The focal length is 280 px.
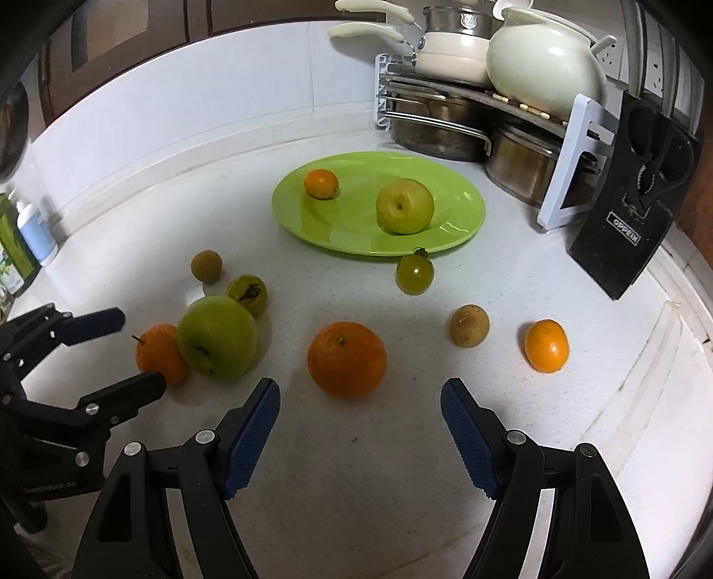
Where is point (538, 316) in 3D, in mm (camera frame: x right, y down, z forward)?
(142, 9, 187)

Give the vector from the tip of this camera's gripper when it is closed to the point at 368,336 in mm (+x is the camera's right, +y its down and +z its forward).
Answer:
(3, -21, 12)

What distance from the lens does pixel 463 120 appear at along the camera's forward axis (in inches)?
12.63

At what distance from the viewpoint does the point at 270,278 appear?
21.1 centimetres

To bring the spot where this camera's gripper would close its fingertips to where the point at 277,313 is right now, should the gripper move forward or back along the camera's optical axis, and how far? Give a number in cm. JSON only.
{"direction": "forward", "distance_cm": 6.0}

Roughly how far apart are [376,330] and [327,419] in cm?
6.7

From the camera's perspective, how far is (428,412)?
0.145 meters

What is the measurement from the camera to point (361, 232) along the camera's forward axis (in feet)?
0.771

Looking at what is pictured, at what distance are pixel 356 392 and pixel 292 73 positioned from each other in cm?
52.1

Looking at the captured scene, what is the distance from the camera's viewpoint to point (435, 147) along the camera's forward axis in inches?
14.46

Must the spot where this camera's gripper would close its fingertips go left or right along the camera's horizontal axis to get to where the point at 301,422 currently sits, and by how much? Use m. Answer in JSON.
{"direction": "left", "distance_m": 0.033}

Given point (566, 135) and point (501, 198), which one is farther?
point (501, 198)

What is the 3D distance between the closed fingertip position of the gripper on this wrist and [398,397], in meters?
0.035

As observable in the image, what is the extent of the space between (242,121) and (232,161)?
8.3cm

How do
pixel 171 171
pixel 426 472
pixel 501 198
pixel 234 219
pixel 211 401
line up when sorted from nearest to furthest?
1. pixel 426 472
2. pixel 211 401
3. pixel 234 219
4. pixel 501 198
5. pixel 171 171

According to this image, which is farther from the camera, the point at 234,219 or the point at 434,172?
the point at 434,172

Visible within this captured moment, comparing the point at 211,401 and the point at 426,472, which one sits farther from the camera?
the point at 211,401

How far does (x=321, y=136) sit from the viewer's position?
45.6 centimetres

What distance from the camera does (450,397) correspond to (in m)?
0.102

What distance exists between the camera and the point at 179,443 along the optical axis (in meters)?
0.127

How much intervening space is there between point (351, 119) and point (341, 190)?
11.37 inches

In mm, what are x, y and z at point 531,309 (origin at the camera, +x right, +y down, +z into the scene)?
(139, 3, 192)

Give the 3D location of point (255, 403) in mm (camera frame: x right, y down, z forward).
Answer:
(-38, 36, 91)

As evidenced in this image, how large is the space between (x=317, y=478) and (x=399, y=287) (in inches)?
5.43

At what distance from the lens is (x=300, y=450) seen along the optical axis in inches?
5.18

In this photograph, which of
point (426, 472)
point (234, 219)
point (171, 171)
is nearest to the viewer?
point (426, 472)

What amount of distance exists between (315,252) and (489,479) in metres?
0.208
